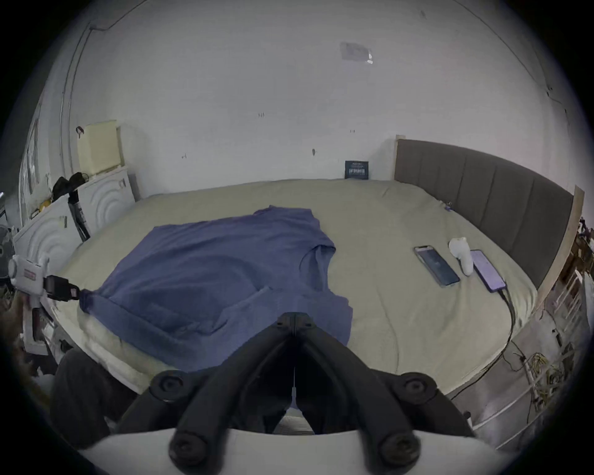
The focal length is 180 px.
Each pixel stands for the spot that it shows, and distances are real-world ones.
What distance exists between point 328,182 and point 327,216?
0.530 m

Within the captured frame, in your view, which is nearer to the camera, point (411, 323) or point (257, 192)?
point (411, 323)

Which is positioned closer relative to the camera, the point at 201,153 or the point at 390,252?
the point at 390,252

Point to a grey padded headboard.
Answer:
[483,189]

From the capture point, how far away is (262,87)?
863 mm

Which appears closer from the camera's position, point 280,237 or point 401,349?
point 401,349

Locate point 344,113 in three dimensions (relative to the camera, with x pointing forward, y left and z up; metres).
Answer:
(0.963, -0.315, 0.830)

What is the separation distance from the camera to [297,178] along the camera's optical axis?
1.196m

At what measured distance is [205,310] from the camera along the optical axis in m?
0.276

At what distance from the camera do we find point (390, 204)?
0.636m

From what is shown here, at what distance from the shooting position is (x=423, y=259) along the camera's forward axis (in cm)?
36.2

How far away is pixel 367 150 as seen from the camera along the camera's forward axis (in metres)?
1.085

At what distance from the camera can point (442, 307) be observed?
0.243m

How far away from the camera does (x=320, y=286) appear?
12.76 inches

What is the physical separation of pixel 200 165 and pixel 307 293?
127.4 cm

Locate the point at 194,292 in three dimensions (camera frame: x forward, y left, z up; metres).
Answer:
(0.302, 0.204, -0.108)

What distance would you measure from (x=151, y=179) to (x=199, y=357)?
1.630 m

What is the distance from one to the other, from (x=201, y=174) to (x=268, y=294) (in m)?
1.225
